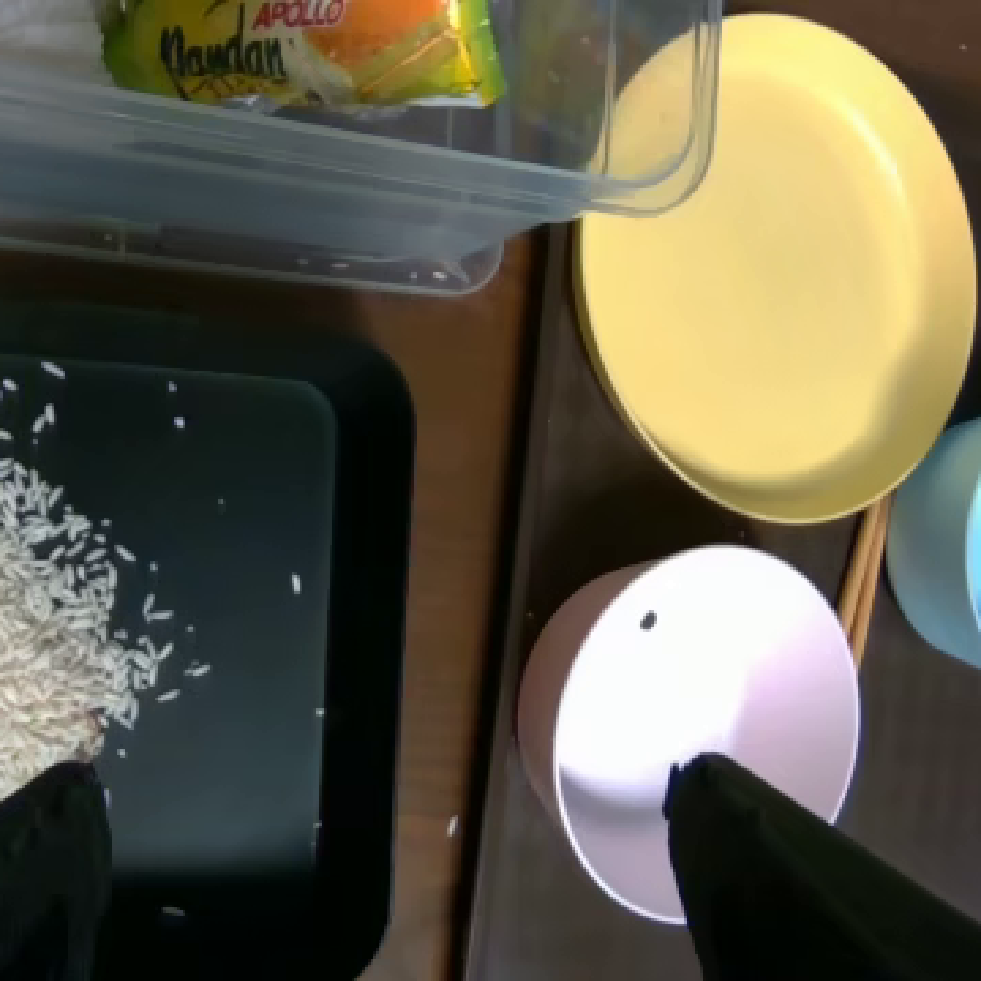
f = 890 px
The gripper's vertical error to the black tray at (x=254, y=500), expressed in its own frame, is 5.1 cm down.
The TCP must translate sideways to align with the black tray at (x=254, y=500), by 3.9 cm left.
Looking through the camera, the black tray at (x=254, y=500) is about 27.5 cm away.
